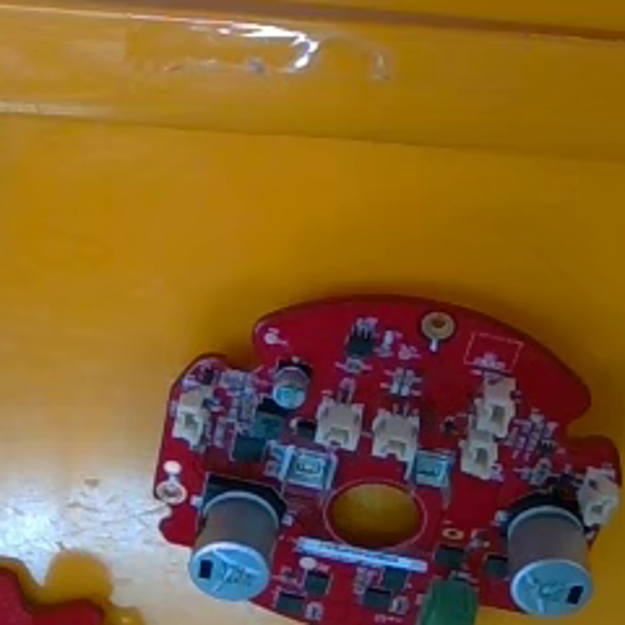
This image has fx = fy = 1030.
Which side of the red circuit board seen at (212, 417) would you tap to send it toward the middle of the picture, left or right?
left
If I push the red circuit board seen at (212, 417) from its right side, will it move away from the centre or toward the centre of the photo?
away from the centre
